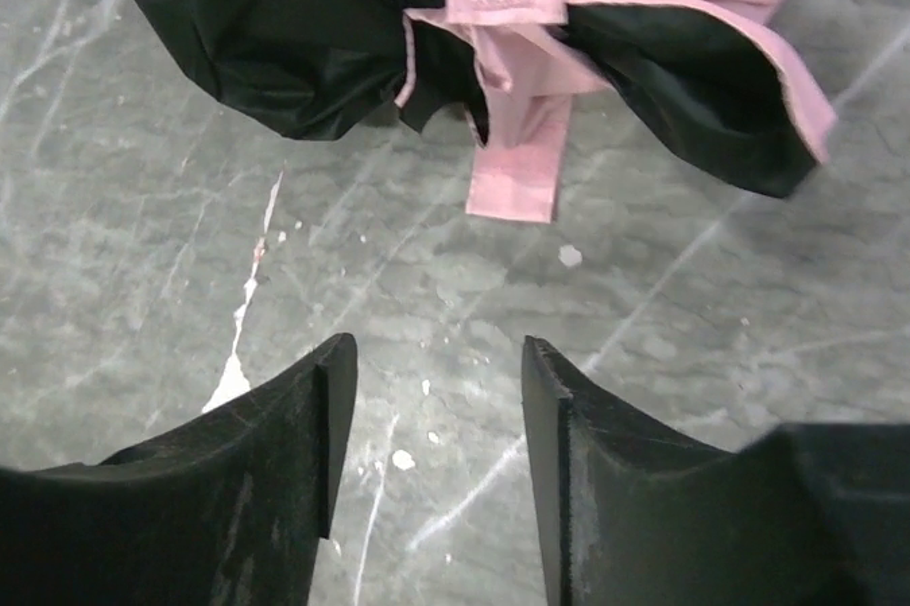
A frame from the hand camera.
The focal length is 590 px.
To be level with the umbrella seen at 283,42, the gripper must still advance 7.7 centimetres.
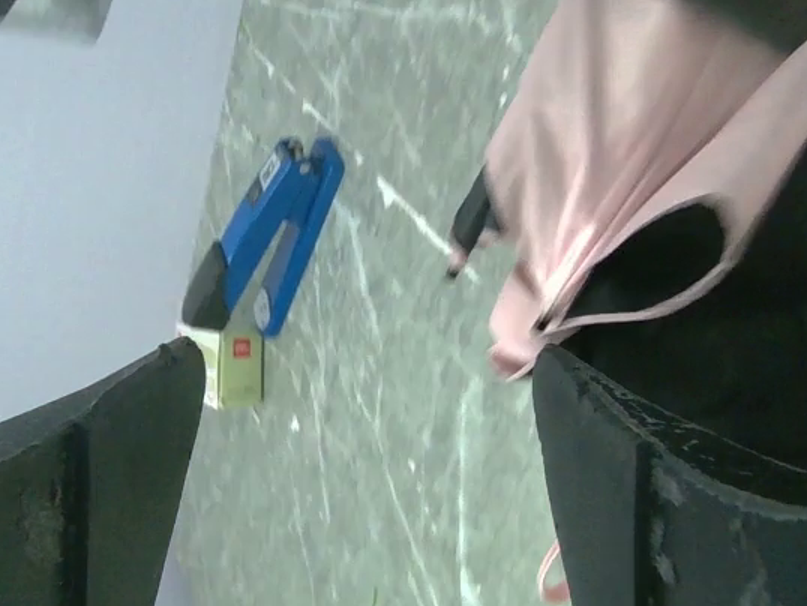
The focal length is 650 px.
To be level with the umbrella seen at 720,137, the gripper must still advance 2.9 centimetres.
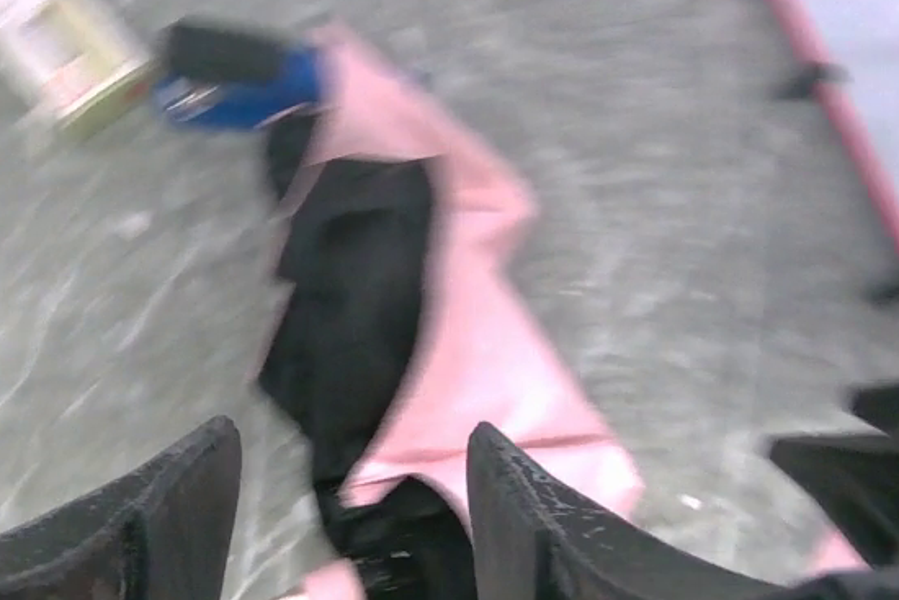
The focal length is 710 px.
To be level with the white box seen at 35,30, the gripper must still advance 27.7 centimetres.
